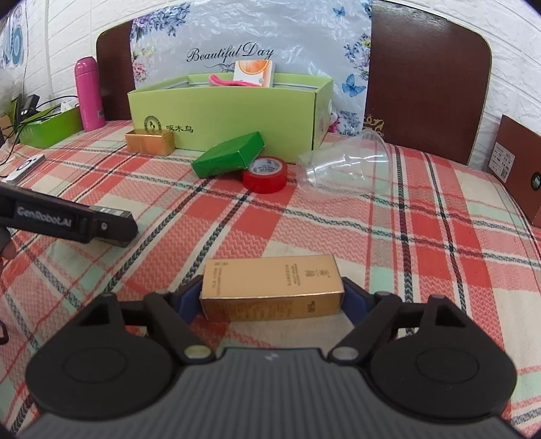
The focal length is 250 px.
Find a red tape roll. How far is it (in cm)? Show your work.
Pixel: (265, 176)
Edge pixels: (243, 174), (286, 175)
Size in pixels = sqrt((286 - 243)^2 + (175 - 174)^2) = 43 px
Physical size: about 4.3 cm
Distance from the camera = focal length * physical size / size in pixels = 250 * 4.3 / 43 = 25.0 cm
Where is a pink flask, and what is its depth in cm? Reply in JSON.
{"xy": [87, 79], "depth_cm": 41.2}
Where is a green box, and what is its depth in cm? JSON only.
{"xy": [290, 113], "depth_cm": 24.9}
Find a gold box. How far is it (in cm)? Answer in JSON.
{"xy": [284, 287], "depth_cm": 12.0}
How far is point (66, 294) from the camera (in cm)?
13.8
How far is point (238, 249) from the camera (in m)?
0.186
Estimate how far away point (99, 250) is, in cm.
17.7
